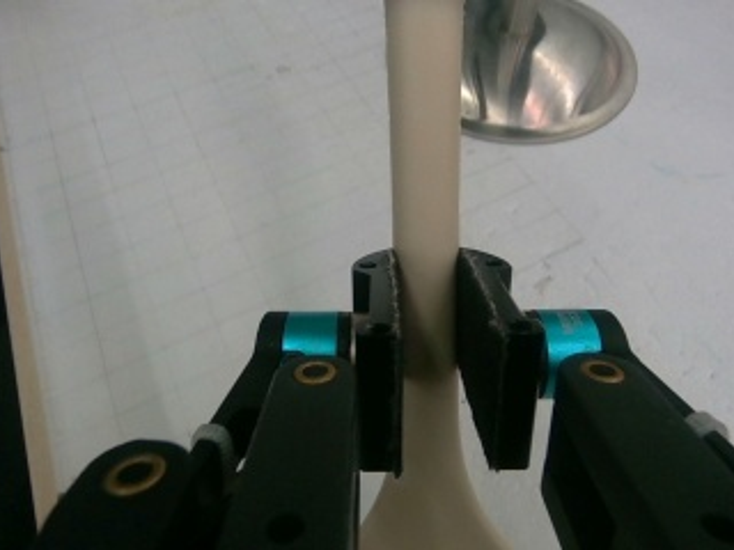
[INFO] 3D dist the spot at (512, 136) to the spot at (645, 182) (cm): 7.0
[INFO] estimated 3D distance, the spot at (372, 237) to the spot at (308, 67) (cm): 13.2
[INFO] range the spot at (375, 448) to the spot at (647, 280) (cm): 18.9
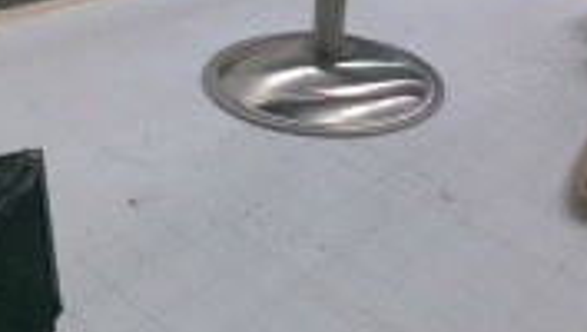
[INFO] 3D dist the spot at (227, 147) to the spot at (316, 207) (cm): 6.9
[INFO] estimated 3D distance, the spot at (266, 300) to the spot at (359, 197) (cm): 8.5
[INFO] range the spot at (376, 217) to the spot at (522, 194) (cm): 7.8
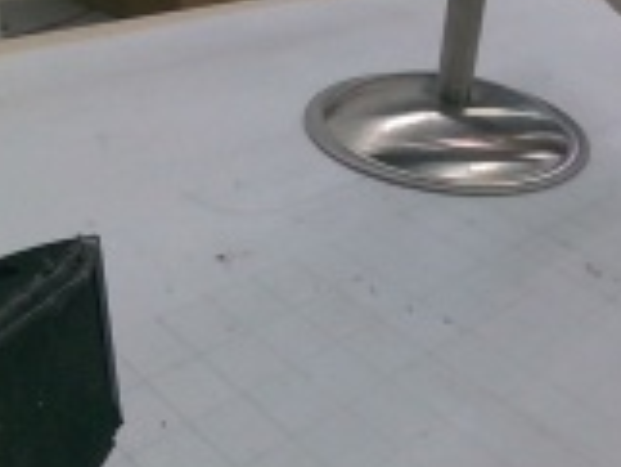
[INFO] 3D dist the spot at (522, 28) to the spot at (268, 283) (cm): 37.8
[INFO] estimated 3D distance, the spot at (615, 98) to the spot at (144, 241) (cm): 31.2
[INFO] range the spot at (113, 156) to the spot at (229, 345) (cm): 14.7
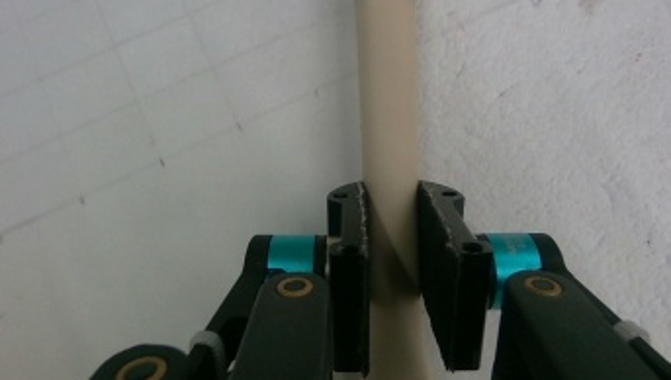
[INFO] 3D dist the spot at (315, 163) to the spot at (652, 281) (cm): 9.4
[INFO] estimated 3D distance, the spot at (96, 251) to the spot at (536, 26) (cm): 14.0
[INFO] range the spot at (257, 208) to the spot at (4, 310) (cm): 7.1
